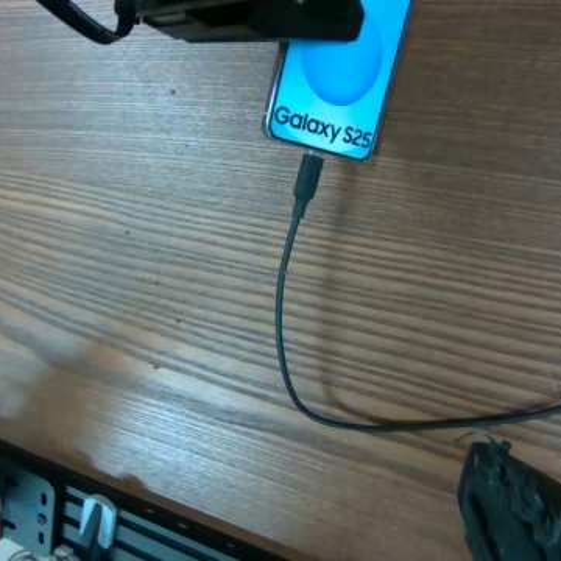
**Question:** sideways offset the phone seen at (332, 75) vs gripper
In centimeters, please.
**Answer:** right 6.1cm

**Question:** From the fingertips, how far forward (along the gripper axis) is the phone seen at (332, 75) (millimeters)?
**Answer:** 222mm

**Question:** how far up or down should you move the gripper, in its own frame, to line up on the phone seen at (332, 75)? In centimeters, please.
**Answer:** up 5.8cm

